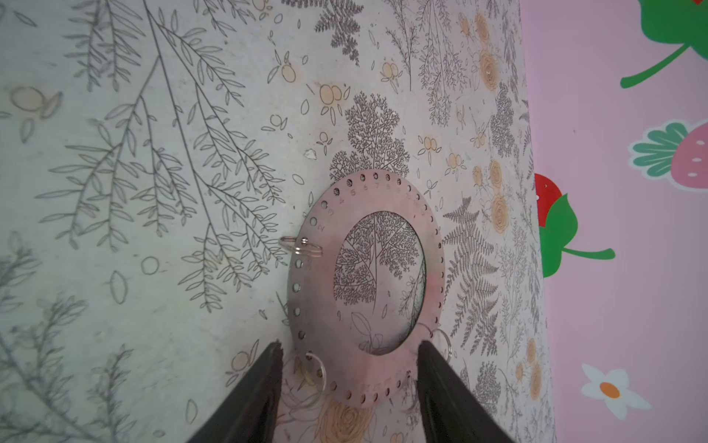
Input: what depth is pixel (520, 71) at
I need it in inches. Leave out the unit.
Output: 12.9
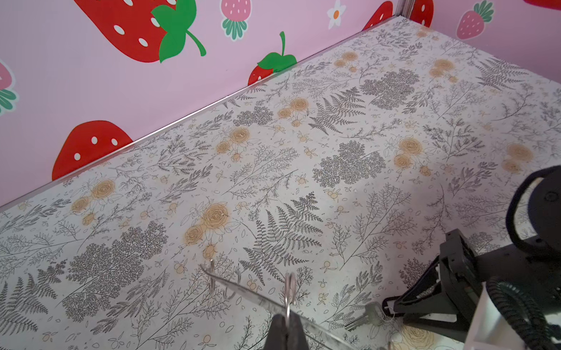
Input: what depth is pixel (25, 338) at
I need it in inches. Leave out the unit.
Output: 12.1
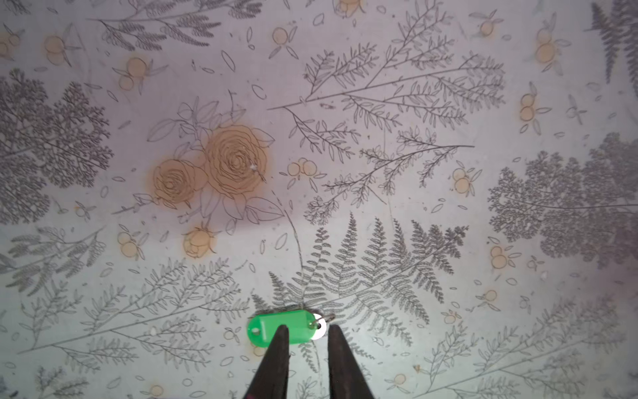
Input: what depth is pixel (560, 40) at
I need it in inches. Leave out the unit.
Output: 5.8
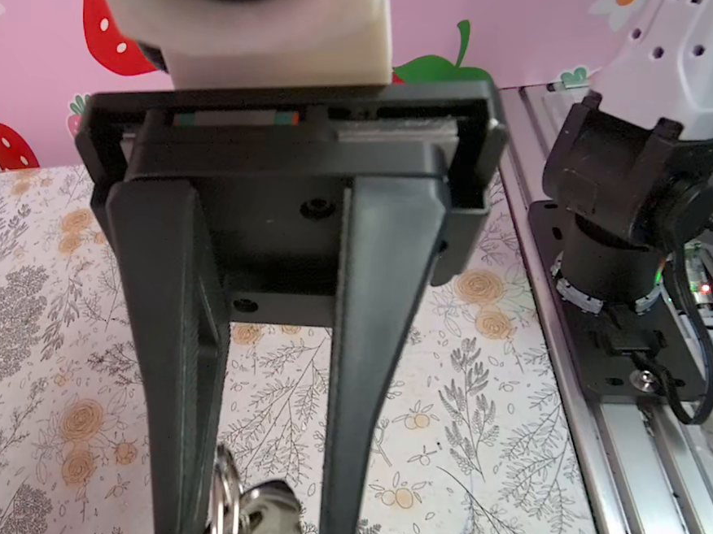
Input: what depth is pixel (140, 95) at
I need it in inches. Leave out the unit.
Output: 5.1
